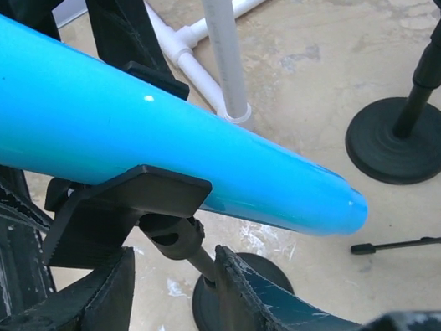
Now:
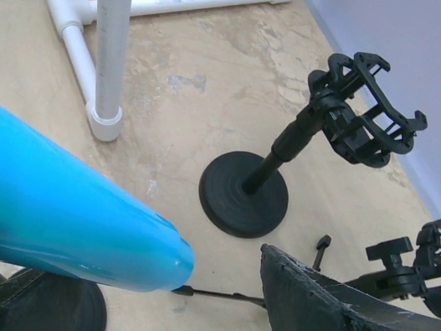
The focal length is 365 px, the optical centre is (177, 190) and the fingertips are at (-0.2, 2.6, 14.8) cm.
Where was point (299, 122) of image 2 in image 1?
[436, 41]
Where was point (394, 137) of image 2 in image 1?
out of view
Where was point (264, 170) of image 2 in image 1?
[412, 108]
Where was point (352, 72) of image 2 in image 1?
out of view
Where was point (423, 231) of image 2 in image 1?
out of view
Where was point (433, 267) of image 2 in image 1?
out of view
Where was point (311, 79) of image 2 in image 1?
out of view
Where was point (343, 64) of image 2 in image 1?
out of view
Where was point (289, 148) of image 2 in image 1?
[434, 73]
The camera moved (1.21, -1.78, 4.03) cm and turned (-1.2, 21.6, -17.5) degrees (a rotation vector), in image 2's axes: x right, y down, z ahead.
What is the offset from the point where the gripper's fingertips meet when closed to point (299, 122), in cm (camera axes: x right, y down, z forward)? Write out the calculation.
Match in image 1: (436, 41)
Lens distortion: small, but the parallax is too slight for a reliable depth
Depth by eye ≈ 30.0 cm
Right of the camera = (x - centre x) * depth / focal length = (299 - 177) * 30.0 / 365 = 10.0 cm
Down from the camera = (y - centre y) * depth / focal length = (122 - 190) * 30.0 / 365 = -5.6 cm
From the fingertips = (right, down, depth) - fingertips = (10.0, -5.6, 30.0) - (-0.2, 2.6, 14.8) = (10.2, -8.2, 15.2) cm
Would closing now pinch that exact spot? no
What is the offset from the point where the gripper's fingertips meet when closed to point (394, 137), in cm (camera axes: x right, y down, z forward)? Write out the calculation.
Match in image 1: out of view, so can't triangulate
Depth by eye ≈ 29.7 cm
Right of the camera ≈ 17.9 cm
Down from the camera ≈ -4.4 cm
From the fingertips = (right, down, depth) - fingertips = (17.9, -4.4, 29.7) - (-0.2, 2.6, 14.8) = (18.1, -7.0, 14.9) cm
Would closing now pinch that exact spot? no
